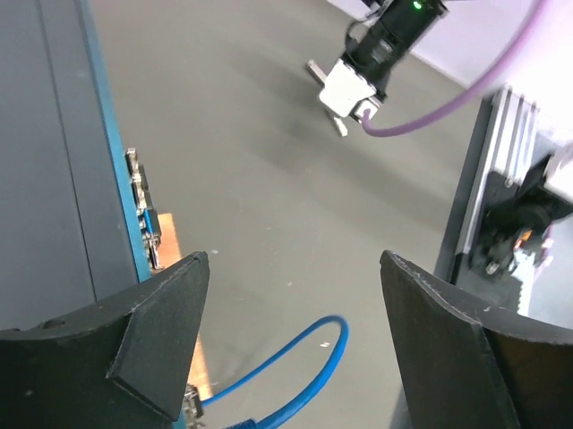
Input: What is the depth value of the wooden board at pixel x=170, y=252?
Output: 42.5 centimetres.
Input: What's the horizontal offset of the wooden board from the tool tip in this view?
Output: Left: 14.9 centimetres.
